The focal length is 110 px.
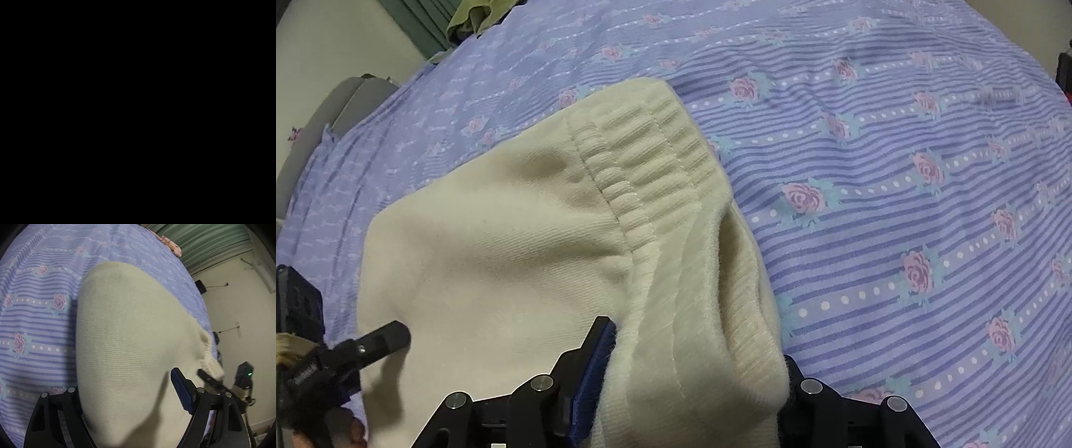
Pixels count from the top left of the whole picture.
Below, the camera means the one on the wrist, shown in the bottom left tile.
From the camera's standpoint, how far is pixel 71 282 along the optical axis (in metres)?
0.10

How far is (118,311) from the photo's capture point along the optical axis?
0.07m

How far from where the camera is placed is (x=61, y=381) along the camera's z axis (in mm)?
77

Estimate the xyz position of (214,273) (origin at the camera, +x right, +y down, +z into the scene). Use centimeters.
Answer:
(187.0, -162.9, 166.0)

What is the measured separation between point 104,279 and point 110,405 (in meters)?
0.09

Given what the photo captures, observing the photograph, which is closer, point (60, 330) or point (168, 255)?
point (60, 330)

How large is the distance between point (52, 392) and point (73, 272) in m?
0.15

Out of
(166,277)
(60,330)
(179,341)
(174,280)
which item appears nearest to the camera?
(60,330)

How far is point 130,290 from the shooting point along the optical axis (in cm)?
8.1

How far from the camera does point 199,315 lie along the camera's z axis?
1.423ft

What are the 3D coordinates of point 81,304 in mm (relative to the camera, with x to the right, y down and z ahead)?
(-43, -29, 71)

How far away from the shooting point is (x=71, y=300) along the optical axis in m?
0.10

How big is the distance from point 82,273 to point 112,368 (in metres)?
0.14

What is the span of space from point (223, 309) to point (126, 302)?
253.9cm

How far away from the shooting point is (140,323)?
8.5 centimetres

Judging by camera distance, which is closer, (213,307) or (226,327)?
(226,327)

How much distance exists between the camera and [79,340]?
0.07m

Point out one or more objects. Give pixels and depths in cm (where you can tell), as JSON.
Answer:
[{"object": "cream wall", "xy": [238, 320]}, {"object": "purple floral bedsheet", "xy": [37, 309]}, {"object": "cream knit pants", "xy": [130, 348], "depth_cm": 7.6}]
